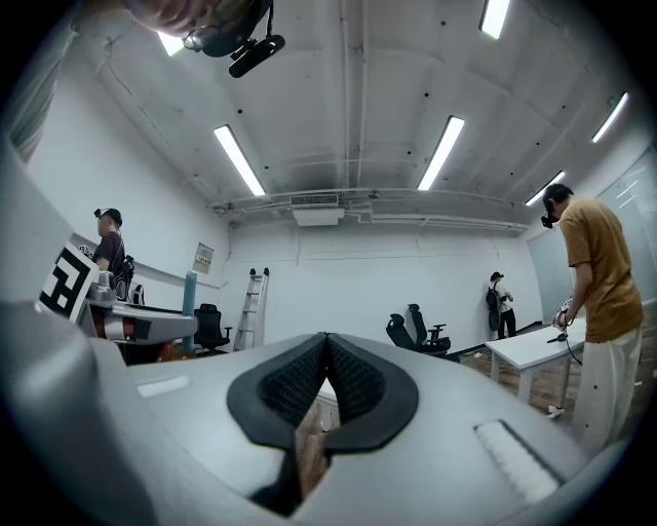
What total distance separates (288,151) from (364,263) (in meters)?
1.54

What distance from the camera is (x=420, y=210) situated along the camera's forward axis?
5.801 feet

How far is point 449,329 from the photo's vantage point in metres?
1.46

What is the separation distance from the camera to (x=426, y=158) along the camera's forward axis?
1.45m

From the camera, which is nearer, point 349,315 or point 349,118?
point 349,118

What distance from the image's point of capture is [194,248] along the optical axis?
1.64m

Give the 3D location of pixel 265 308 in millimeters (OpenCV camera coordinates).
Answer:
(-868, 655, 1959)

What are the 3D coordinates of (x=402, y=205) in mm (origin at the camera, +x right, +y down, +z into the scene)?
(944, -700, 1831)

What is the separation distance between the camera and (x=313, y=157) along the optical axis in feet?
5.06

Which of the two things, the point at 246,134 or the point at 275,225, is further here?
the point at 275,225

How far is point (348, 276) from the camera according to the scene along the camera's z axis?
183.4 cm

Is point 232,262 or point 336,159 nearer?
point 336,159

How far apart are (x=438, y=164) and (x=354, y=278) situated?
1.53m

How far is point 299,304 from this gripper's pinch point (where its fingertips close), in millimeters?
1892

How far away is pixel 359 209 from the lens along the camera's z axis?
6.354ft

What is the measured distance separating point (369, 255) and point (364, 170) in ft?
3.40

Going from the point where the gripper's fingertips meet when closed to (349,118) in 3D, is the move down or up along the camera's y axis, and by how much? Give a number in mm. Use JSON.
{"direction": "up", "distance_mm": 1398}

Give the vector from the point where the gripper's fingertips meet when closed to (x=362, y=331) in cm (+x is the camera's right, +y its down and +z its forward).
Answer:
(39.2, 77.0, 157.7)

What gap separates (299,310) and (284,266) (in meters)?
0.61

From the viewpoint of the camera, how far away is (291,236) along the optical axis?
2110 mm

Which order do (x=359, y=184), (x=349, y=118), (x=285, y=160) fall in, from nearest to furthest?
(x=349, y=118) → (x=285, y=160) → (x=359, y=184)

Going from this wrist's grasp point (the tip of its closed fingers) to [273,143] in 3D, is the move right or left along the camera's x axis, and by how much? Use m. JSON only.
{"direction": "left", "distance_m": 0.576}

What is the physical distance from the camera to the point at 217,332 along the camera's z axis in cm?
157.9

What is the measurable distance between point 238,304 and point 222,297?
0.37 meters

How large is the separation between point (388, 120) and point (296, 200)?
1.42 metres

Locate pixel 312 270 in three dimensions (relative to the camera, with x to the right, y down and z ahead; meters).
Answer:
(-0.215, 0.132, 1.944)

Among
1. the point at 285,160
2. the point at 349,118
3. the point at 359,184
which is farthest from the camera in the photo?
the point at 359,184
